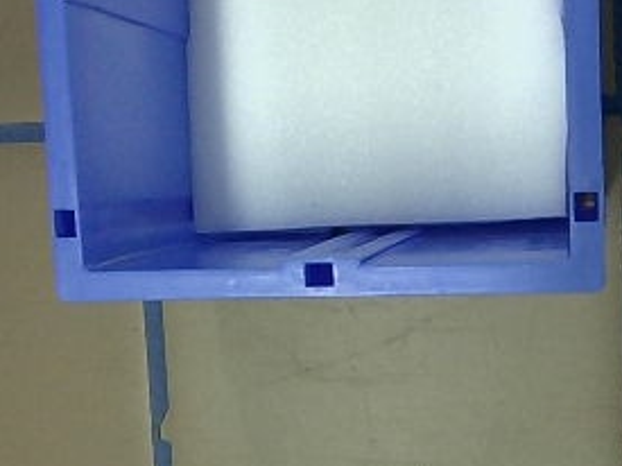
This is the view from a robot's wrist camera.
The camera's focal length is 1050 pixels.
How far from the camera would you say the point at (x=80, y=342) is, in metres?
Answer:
0.553 metres.
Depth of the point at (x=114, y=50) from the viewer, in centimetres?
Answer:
42.9 centimetres.
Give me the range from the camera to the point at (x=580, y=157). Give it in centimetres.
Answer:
34.9 centimetres.
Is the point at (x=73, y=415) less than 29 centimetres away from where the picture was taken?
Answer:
No.
